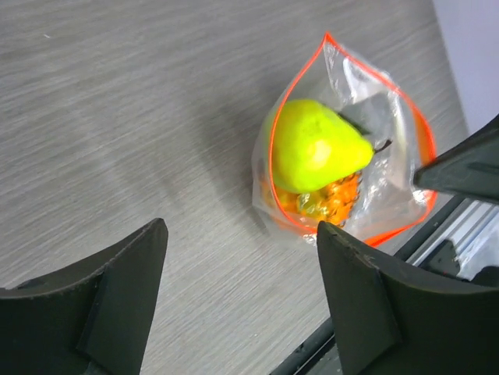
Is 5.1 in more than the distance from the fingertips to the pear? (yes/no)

yes

